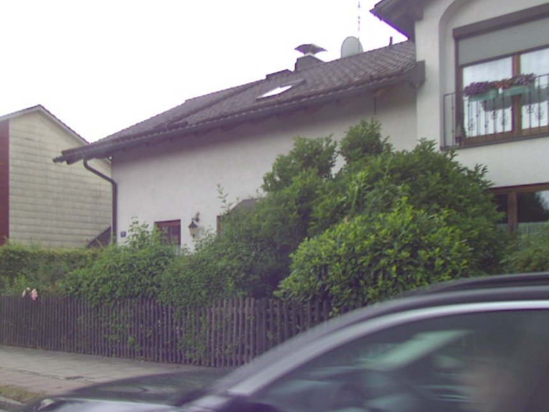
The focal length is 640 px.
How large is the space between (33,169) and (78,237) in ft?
12.1

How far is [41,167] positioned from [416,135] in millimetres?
19469

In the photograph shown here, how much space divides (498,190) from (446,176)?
206 cm

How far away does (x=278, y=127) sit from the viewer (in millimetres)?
14363

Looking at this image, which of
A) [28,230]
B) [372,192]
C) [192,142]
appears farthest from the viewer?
[28,230]

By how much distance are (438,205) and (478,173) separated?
2.78 ft

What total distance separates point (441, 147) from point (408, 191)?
3306mm

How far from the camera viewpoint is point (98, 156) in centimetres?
1703

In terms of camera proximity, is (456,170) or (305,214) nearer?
(305,214)

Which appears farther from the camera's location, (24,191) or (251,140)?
(24,191)

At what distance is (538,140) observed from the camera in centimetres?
1106

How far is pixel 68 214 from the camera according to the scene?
28286 millimetres

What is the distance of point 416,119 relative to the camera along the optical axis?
41.4 ft

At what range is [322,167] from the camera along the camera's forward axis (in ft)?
34.1

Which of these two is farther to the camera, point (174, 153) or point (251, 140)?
point (174, 153)

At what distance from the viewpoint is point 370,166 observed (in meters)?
9.31

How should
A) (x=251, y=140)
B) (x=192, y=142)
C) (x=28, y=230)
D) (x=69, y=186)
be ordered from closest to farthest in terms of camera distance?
1. (x=251, y=140)
2. (x=192, y=142)
3. (x=28, y=230)
4. (x=69, y=186)

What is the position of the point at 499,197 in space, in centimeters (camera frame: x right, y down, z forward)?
(338, -9, 1053)

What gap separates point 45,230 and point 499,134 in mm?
20742

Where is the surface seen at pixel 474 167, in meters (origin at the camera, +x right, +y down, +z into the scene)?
(3.27, -0.60, 11.47)

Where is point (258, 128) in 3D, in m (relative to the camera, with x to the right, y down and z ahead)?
(-0.39, -1.66, 14.64)

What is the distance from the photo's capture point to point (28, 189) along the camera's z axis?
2660cm

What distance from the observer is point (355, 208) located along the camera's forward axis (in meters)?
8.95
